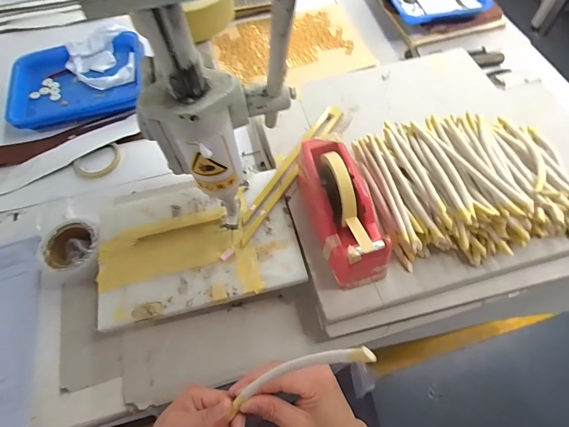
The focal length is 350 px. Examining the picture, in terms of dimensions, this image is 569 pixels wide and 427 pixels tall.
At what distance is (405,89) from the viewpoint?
66.5 cm

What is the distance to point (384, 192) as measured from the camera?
0.509 m

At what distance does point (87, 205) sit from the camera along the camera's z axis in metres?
0.637

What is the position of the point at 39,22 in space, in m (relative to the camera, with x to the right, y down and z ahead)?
(-0.606, -0.473, 0.860)

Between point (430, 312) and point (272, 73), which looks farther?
point (430, 312)

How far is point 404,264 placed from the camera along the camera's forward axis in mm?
496

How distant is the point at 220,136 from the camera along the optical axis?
33.1 centimetres

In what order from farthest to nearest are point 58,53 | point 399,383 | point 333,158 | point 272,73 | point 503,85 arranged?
point 399,383 → point 58,53 → point 503,85 → point 333,158 → point 272,73

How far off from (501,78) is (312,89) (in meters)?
0.377

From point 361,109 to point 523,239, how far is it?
13.35 inches

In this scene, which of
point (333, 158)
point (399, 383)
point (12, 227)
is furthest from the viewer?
point (399, 383)

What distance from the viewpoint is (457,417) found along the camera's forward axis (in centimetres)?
103.8

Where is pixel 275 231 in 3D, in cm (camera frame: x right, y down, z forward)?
(-1.4, 2.7, 53.4)

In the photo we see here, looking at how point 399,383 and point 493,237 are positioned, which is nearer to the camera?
point 493,237

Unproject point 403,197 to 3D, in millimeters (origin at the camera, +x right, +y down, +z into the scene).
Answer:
(167, -22, 489)

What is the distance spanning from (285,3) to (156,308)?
0.407 metres

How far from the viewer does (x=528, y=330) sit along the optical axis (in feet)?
4.176

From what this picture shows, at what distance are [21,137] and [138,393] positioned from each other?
0.542 m

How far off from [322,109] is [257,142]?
140 mm

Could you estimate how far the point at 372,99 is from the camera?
0.656 metres

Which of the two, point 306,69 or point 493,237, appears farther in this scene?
point 306,69

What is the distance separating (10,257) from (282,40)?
23.24 inches

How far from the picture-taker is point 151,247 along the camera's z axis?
1.726 feet
